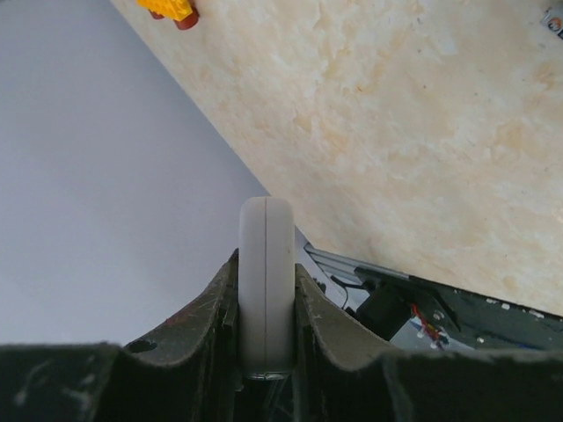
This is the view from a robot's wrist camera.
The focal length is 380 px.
<question>Which has the larger depth value, the surface at 562,18 or the surface at 530,301?</question>
<answer>surface at 530,301</answer>
<question>what depth is the surface at 530,127 at
(Unit: millimetres) A rough figure will do.</question>
<answer>214</answer>
<question>depth check: the surface at 561,245 vs the surface at 240,128, which is farther</question>
<answer>surface at 240,128</answer>
<question>The surface at 424,32 is how far from the camera (millimetres)? A rough figure will do.</question>
<answer>223</answer>
